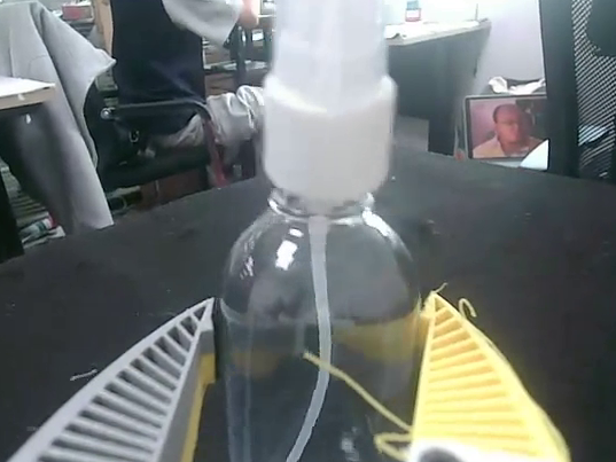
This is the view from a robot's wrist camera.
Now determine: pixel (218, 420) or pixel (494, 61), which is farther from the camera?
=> Pixel (494, 61).
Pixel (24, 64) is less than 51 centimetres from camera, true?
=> No.
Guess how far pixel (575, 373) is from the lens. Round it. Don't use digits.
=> Twenty-one centimetres.
